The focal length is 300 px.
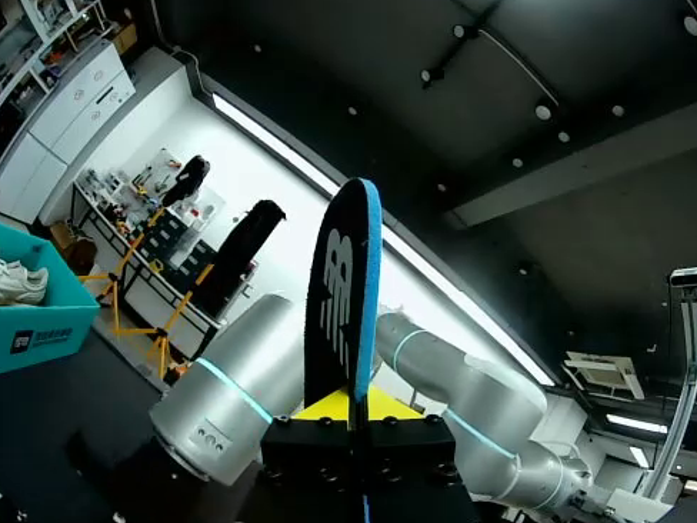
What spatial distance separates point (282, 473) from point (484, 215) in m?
2.958

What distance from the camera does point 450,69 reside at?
1.887m

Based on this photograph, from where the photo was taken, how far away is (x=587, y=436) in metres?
3.919

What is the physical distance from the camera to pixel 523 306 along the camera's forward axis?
11.380ft

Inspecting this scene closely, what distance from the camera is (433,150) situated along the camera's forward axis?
9.198 ft

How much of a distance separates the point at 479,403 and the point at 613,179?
2.378 meters

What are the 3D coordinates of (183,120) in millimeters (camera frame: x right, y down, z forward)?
(-2081, -1775, 3085)

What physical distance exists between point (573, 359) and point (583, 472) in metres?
3.331

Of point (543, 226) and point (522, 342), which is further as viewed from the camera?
point (522, 342)

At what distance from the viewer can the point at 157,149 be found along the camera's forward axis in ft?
9.643

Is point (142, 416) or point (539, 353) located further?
point (539, 353)

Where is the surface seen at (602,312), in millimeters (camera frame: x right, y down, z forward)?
(3052, 584, 2652)

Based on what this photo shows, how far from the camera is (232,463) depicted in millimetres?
190

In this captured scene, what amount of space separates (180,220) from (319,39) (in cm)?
218.9

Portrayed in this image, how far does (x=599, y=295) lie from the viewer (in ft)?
8.311

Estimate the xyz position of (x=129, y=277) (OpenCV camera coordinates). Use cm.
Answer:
(-243.5, 15.6, 270.0)

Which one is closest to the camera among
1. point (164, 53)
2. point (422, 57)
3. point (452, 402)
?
point (452, 402)

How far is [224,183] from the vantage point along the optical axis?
3113 mm

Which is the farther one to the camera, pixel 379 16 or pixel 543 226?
pixel 543 226

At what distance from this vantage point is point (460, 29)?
1.365 meters

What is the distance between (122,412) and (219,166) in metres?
3.147

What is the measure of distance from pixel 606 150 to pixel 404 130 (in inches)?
77.65

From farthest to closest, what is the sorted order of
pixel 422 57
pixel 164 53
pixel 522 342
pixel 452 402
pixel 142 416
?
pixel 522 342
pixel 164 53
pixel 422 57
pixel 142 416
pixel 452 402
